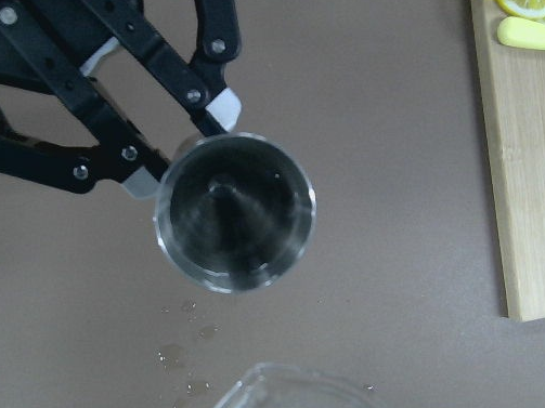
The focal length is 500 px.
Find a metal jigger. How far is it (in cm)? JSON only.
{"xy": [234, 216], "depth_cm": 16.8}
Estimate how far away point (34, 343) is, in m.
0.386
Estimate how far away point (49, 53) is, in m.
0.158
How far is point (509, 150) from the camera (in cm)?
41.3
